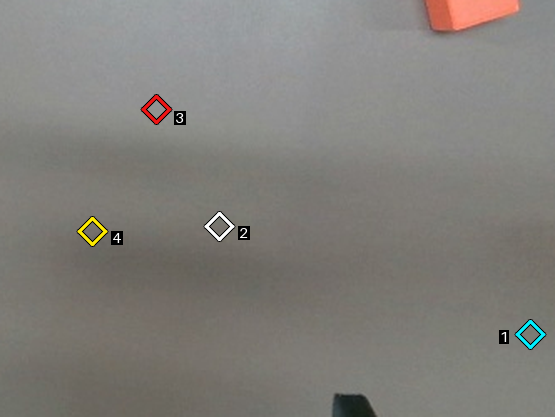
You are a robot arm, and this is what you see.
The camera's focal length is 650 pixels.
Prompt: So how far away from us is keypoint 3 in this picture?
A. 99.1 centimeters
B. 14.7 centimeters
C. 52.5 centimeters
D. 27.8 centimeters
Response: C

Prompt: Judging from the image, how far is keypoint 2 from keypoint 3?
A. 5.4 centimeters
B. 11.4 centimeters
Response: B

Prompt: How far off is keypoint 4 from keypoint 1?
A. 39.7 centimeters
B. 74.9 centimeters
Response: A

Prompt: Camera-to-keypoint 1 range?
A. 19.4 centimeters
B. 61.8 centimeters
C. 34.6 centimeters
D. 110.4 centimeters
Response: B

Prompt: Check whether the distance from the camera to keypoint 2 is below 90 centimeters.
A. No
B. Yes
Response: B

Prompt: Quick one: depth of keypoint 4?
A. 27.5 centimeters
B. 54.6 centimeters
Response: B

